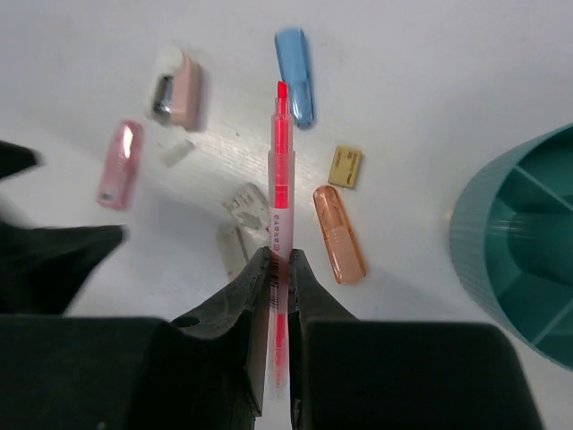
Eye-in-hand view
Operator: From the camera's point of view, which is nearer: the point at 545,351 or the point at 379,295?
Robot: The point at 545,351
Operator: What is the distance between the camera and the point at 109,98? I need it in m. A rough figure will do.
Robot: About 0.34 metres
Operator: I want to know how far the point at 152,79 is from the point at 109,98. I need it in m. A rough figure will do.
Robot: About 0.07 metres
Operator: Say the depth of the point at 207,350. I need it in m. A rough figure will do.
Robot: About 0.04 metres
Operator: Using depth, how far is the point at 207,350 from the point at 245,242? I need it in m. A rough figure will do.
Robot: About 0.27 metres
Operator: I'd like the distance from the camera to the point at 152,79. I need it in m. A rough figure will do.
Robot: About 0.31 metres
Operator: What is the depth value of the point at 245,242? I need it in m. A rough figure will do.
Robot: About 0.32 metres
